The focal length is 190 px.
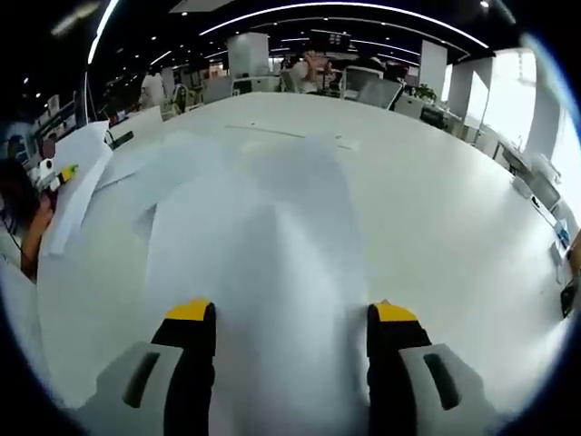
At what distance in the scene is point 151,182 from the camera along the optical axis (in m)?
0.24

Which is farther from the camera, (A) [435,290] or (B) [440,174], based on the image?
(B) [440,174]

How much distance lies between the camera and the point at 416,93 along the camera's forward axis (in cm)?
215.7

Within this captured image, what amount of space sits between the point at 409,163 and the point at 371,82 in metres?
1.03

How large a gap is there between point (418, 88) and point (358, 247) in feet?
11.73

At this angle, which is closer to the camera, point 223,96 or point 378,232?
point 378,232

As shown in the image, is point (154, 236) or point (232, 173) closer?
point (154, 236)

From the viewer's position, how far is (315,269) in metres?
0.14

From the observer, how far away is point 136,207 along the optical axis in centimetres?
19.7

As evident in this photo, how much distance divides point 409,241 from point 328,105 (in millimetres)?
614

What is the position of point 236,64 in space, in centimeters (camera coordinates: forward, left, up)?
(479.6, 188.8, 540.0)

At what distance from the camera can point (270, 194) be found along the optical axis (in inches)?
8.04

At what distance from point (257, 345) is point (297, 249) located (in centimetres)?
8.2

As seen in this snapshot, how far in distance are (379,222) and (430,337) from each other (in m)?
0.12

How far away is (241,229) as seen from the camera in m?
0.17

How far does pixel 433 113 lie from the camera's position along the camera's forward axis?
94.55 inches

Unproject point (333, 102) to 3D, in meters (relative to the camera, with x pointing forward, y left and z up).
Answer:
(0.666, -0.176, 0.488)

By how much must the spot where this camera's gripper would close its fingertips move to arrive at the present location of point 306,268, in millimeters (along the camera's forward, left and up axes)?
(14, 0, 19)

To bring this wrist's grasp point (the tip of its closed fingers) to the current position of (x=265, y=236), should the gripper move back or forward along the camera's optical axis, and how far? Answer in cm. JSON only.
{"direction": "forward", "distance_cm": 3.7}

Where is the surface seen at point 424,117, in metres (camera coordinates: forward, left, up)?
(2.529, -2.487, 1.919)

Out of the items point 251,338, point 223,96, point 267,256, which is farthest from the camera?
point 223,96

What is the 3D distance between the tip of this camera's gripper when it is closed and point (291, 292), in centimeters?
1.2

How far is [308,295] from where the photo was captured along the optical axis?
0.13 m

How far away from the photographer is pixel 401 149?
32.4cm

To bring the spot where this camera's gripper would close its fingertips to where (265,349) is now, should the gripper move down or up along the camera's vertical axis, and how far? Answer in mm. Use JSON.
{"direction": "down", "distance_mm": 25}

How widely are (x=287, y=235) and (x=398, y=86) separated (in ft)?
3.21

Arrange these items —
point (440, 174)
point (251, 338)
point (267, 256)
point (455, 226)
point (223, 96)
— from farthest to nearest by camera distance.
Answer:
point (223, 96) → point (440, 174) → point (455, 226) → point (267, 256) → point (251, 338)
